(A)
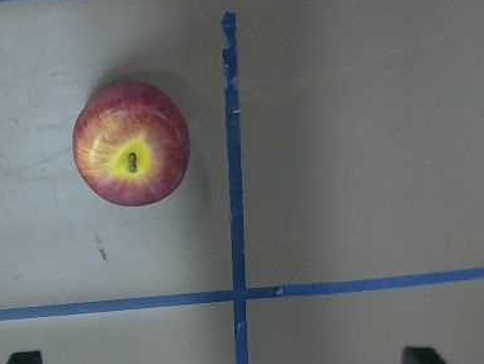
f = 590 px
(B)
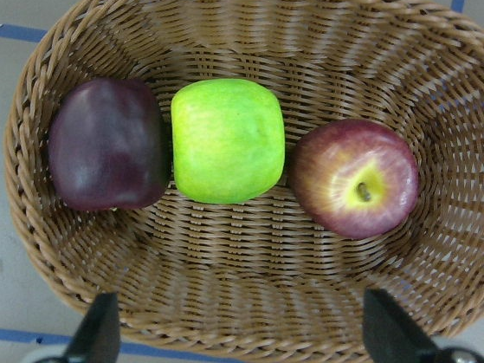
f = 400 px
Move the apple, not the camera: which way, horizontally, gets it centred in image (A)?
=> right
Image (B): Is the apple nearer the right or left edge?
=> right
